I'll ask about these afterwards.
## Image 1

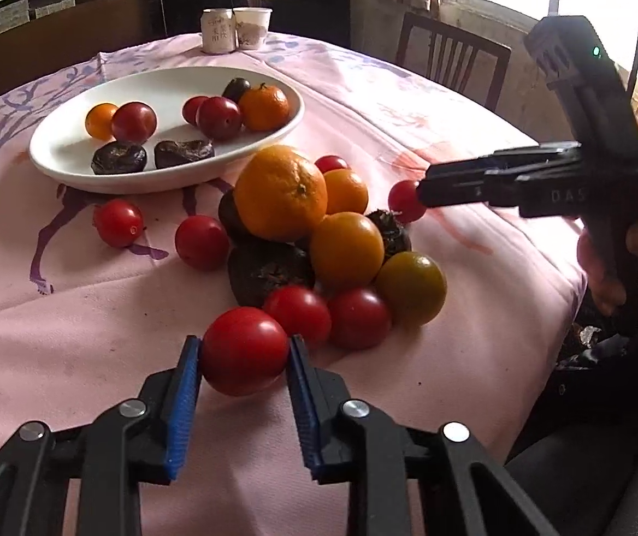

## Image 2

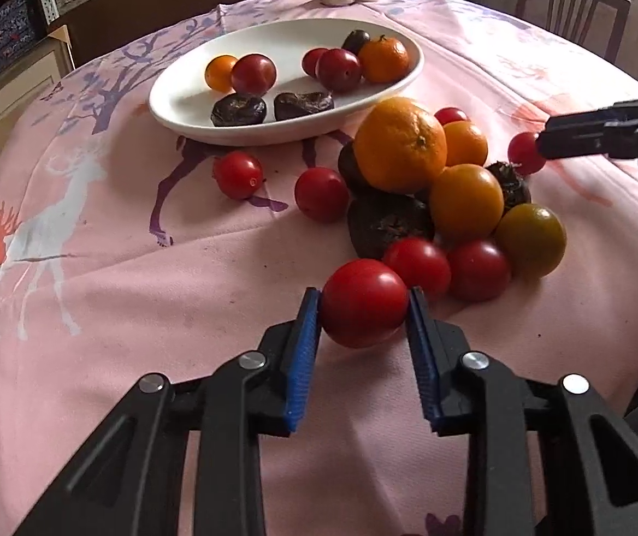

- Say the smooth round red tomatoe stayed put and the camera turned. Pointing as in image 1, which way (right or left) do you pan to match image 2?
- left
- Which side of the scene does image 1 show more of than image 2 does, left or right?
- right
